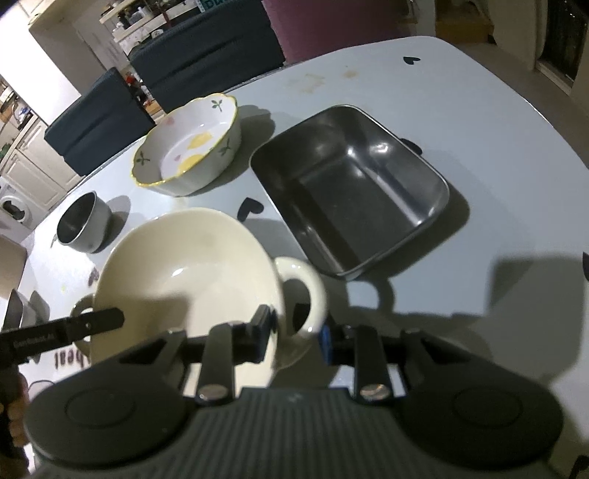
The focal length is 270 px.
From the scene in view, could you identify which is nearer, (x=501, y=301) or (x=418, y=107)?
(x=501, y=301)

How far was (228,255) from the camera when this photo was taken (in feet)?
0.640

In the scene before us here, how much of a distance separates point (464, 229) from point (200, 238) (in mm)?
203

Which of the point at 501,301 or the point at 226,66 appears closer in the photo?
the point at 501,301

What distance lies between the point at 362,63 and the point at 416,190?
255 millimetres

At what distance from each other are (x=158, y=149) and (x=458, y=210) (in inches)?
13.84

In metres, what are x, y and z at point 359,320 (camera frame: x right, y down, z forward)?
(0.045, 0.048, 0.182)

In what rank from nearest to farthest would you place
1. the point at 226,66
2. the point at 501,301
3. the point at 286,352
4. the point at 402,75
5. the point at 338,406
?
the point at 338,406
the point at 286,352
the point at 501,301
the point at 402,75
the point at 226,66

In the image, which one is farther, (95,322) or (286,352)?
(95,322)

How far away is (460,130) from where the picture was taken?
22.3 cm

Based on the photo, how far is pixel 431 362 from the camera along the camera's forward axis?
0.066 metres

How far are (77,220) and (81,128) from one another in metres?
0.574

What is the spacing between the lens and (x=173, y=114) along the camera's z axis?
31.0cm

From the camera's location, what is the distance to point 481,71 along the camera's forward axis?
254 millimetres

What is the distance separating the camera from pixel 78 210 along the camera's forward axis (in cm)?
31.6

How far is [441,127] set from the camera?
23.1cm

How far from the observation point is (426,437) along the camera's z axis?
39 millimetres

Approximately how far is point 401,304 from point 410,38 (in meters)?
0.436

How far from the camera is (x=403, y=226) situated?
0.658ft

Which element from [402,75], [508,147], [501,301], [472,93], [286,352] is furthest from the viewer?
[402,75]

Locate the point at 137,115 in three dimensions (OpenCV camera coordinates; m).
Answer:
(-0.475, -0.411, 0.657)

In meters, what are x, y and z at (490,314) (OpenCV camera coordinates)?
(0.137, 0.045, 0.153)

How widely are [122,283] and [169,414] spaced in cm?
18.9
